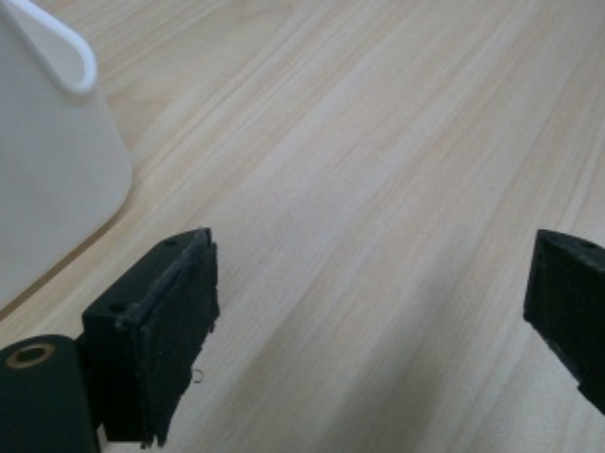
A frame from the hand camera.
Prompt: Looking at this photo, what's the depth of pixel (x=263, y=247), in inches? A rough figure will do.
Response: 6 in

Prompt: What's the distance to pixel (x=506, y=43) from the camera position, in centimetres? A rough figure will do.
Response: 19 cm

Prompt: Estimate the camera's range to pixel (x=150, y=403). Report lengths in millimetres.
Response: 66 mm

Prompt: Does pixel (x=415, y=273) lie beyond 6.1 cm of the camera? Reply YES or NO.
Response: YES

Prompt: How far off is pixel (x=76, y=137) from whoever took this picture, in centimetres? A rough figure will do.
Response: 12 cm

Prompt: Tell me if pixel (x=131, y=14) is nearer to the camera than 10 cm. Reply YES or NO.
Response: NO

